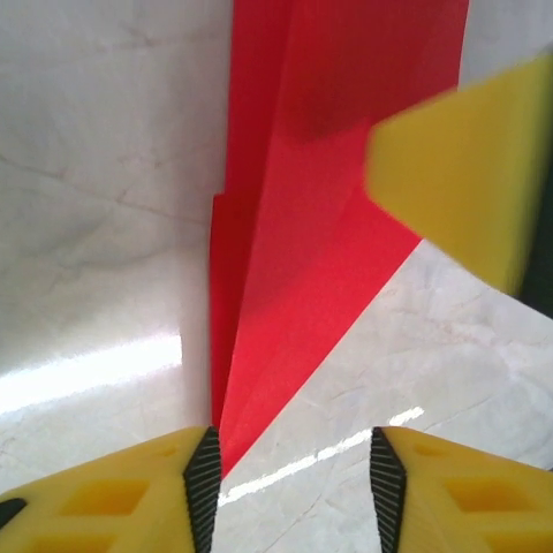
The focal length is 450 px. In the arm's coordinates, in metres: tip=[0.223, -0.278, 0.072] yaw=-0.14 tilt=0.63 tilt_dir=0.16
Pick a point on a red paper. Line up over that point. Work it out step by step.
Red paper: pixel (362, 60)
Going straight down, the gripper lands at: (185, 351)
Gap right in the image: about 0.064 m
Gap up in the image: about 0.087 m
Image right, in the arm's axes = (cos(yaw), sin(yaw)) = (cos(-0.14), sin(-0.14)) = (0.990, -0.140)
Image up, in the arm's axes = (-sin(yaw), cos(yaw)) = (0.140, 0.990)
Move = gap right * image right + gap up * image up = 0.064 * (0.990, -0.140) + 0.087 * (0.140, 0.990) = (0.076, 0.077) m
Target = tip + move = (0.223, -0.278) + (0.076, 0.077) = (0.299, -0.201) m
Distance to move = sqrt(0.076^2 + 0.077^2) = 0.108 m
Lined up to begin with (within 0.02 m)? 0.108 >= 0.02, so no
